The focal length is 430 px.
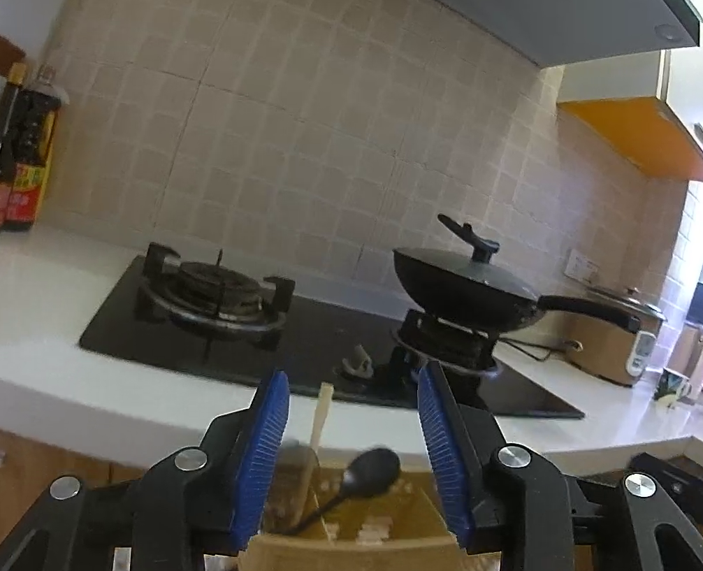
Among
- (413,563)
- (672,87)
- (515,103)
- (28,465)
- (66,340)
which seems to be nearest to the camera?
(413,563)

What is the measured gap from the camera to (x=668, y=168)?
108.5 cm

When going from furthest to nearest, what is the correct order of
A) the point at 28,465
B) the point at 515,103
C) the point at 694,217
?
the point at 694,217 → the point at 515,103 → the point at 28,465

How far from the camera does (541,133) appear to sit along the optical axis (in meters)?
1.06

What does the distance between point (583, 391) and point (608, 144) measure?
0.83m

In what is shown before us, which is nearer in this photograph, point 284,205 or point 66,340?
point 66,340

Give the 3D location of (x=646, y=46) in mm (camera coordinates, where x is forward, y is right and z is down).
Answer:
(669, 647, -518)

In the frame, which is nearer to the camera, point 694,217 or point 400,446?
point 400,446

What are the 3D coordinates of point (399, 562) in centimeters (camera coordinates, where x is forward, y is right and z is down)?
(20.9, 2.7, 16.0)

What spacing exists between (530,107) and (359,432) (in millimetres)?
1007

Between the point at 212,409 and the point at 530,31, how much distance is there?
1056 mm

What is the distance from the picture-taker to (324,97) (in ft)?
2.79

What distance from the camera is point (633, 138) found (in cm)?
102.2

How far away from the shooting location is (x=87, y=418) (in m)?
0.27

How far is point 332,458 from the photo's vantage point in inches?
13.78

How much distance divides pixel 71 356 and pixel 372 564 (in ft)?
0.99

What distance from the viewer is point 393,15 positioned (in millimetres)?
844

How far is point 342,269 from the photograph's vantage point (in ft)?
3.16

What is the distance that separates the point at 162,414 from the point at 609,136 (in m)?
1.36

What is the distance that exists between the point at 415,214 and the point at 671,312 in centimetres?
101.2

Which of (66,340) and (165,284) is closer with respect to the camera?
(66,340)

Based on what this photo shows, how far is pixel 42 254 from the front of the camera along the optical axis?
0.54m

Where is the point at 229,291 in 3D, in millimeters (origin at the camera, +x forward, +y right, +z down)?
(583, -170, 9)
